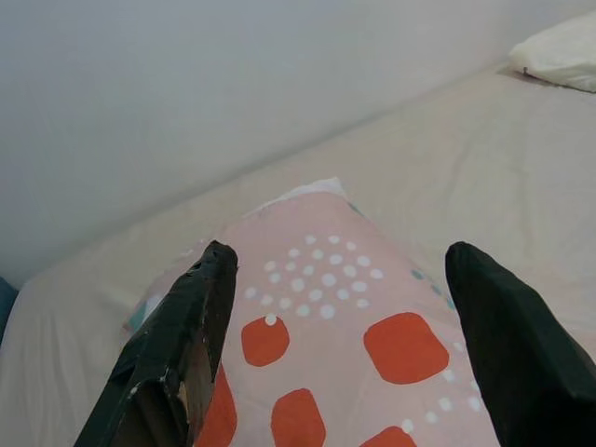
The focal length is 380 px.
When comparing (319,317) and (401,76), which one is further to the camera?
(401,76)

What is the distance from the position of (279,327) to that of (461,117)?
2.284 ft

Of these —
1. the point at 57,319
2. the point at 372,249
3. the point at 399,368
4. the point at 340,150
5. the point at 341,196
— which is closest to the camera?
the point at 399,368

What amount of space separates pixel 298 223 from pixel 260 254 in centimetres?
6.1

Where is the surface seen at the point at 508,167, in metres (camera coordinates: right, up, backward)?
(0.377, 0.102, -0.676)

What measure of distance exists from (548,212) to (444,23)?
51.6 cm

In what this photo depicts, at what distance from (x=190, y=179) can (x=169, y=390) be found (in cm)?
78.1

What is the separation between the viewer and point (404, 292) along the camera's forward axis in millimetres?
337

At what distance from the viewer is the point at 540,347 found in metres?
0.07

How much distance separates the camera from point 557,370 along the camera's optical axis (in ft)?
0.20

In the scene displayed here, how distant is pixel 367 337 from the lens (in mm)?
298

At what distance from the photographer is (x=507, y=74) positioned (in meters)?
0.90

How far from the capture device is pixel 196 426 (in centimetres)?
7.3

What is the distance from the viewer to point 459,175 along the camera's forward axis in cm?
68.6

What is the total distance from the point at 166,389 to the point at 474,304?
0.227ft

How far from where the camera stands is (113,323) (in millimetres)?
590

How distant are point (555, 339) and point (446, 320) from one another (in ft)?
0.88

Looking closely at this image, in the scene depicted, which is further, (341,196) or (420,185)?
(420,185)

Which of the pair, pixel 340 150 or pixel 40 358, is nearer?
pixel 40 358

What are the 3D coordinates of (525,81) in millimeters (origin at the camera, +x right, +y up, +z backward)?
(524, 330, -869)

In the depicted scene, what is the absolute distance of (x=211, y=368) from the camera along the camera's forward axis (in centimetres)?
8.2

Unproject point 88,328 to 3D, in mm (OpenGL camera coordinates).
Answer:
(-331, -164, -594)

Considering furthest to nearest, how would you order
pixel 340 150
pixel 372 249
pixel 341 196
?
pixel 340 150, pixel 341 196, pixel 372 249
